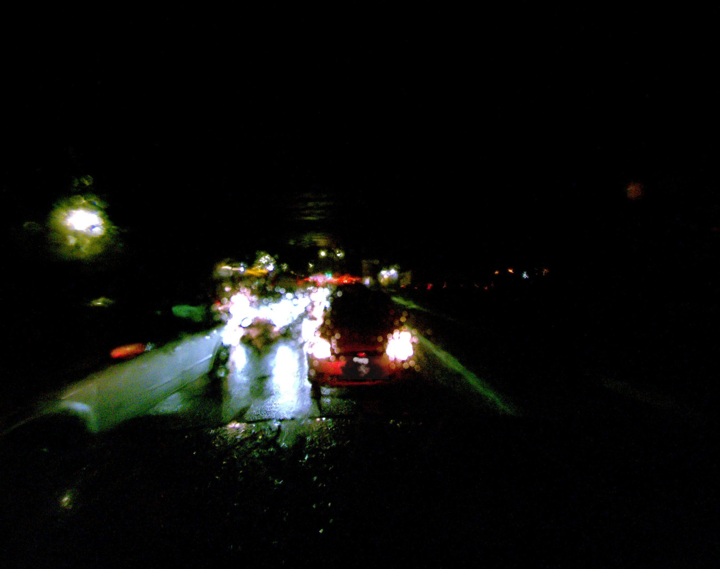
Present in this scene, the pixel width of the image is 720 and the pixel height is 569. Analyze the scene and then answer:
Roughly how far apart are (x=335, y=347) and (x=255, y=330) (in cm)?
536

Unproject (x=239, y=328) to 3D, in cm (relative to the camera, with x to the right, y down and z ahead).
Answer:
(-382, 128, 790)

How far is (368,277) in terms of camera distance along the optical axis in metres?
49.8

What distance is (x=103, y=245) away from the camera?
1187cm

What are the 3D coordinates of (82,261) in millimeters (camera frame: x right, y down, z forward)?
(-12057, -1133, 10946)

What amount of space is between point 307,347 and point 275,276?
14344 mm

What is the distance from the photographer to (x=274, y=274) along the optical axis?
676 inches

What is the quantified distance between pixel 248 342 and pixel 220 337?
149 inches

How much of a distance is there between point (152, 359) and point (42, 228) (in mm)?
12019

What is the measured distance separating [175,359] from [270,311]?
5.10 m

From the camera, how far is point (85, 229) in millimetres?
11013

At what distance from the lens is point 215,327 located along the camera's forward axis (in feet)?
14.4

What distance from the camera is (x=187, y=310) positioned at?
13.2ft

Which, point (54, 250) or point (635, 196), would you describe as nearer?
point (635, 196)

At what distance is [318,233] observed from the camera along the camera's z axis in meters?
16.7

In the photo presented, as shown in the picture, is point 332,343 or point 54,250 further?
point 54,250

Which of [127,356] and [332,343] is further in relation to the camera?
[332,343]

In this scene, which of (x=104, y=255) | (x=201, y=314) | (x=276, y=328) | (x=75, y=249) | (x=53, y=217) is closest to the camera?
(x=201, y=314)

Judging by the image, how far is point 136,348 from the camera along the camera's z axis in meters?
2.65

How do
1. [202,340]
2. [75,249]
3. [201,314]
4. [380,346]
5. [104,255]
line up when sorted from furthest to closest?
[104,255] → [75,249] → [201,314] → [202,340] → [380,346]

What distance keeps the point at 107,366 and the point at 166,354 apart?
787mm

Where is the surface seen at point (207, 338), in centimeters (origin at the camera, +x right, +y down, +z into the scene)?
(-244, 81, 402)

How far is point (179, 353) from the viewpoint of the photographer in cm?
333
